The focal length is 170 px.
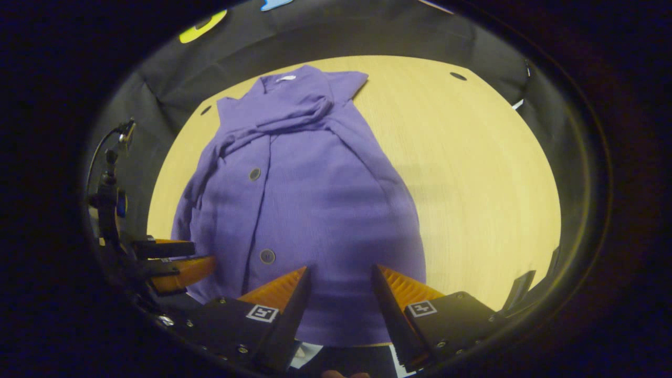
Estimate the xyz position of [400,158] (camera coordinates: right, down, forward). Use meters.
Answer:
(0.084, -0.053, 0.210)

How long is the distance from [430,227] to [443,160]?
0.108m

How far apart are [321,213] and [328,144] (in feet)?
0.345

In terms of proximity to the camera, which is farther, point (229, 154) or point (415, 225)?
point (229, 154)

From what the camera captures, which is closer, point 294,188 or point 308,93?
point 294,188

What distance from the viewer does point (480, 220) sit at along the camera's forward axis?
0.156 metres

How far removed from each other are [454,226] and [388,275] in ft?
0.364

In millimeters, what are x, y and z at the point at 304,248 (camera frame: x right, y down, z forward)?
(-34, 67, 169)

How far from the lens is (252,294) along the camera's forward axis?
0.085m

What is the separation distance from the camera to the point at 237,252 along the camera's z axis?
0.175 meters

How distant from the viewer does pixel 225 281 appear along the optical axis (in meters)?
0.160

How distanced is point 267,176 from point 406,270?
21.1 cm

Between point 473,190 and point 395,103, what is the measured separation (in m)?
0.211

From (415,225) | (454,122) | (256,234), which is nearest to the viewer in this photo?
(415,225)

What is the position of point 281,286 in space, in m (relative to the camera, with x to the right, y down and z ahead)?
(-0.042, 0.079, 0.104)

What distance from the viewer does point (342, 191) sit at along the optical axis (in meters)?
0.188

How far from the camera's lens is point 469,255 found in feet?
0.471

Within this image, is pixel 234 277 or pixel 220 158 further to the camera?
pixel 220 158

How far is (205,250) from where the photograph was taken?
17.4 centimetres

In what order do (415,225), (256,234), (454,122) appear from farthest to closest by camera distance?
1. (454,122)
2. (256,234)
3. (415,225)

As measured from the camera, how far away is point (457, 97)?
238 mm

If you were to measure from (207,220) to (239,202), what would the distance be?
0.218 feet

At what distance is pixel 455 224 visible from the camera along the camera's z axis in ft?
0.534
